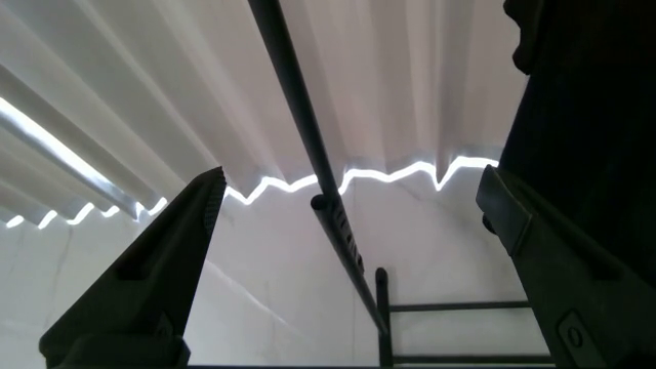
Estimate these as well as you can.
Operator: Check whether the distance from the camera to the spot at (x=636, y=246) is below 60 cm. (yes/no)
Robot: yes
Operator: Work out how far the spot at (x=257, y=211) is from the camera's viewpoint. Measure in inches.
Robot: The range from the camera to the spot at (x=257, y=211) is 53 in.
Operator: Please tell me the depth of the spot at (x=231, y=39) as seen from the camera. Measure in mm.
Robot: From where the picture was taken, the spot at (x=231, y=39) is about 866 mm away.
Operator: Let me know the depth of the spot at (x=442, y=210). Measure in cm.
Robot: From the lens, the spot at (x=442, y=210) is about 119 cm away.
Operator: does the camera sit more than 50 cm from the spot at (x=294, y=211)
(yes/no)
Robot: yes
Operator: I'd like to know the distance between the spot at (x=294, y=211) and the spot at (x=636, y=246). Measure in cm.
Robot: The spot at (x=636, y=246) lies at a distance from the spot at (x=294, y=211) of about 106 cm.
